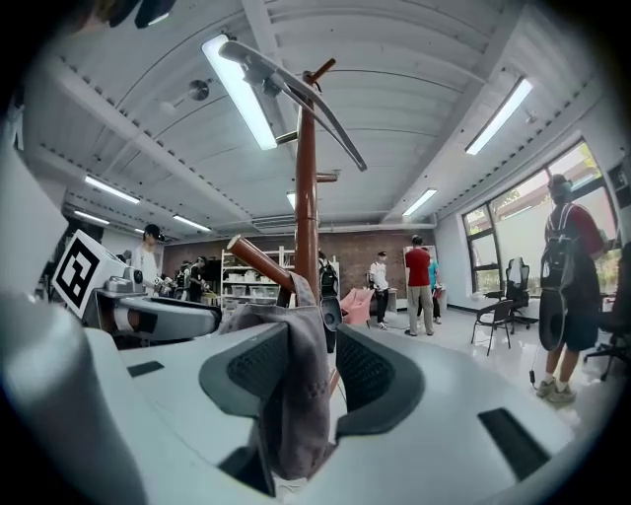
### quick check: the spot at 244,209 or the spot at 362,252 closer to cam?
The spot at 244,209.

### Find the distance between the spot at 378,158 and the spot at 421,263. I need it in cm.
180 centimeters.

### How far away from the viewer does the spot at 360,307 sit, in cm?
256 centimeters.

